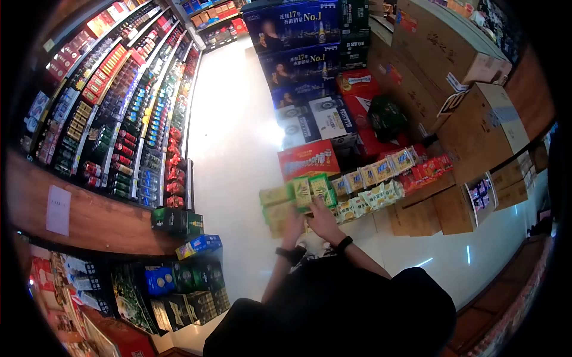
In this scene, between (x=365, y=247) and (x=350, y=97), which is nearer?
(x=350, y=97)

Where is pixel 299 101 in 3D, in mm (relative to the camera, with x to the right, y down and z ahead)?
(86, -422, 994)

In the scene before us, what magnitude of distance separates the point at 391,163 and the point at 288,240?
474mm

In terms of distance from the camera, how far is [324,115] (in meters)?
0.939

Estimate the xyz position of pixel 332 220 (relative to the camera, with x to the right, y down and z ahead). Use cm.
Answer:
(14.5, 13.8, 53.0)

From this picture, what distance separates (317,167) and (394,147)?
43.7cm

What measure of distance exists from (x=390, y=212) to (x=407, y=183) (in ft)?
2.781

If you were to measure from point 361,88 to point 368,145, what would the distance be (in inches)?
16.24

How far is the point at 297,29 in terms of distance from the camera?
22.05 inches

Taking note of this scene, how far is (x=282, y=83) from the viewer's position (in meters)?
0.843

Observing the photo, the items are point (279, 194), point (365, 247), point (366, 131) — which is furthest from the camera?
point (365, 247)

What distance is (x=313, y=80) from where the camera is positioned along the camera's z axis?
836 mm

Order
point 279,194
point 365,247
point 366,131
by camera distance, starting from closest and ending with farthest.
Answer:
point 279,194 → point 366,131 → point 365,247

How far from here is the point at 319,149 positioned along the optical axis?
2.914ft

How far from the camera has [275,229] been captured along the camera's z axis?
70.8 centimetres

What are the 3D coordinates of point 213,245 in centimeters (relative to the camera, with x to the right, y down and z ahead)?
(-64.7, 64.7, 149.4)

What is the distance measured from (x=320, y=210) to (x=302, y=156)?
14.84 inches

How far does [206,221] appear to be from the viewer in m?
1.797

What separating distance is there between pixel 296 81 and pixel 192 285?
1.690 m

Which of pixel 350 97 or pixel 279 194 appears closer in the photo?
pixel 279 194

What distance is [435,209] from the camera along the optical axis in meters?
0.779

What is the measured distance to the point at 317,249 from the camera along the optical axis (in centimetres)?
142.0
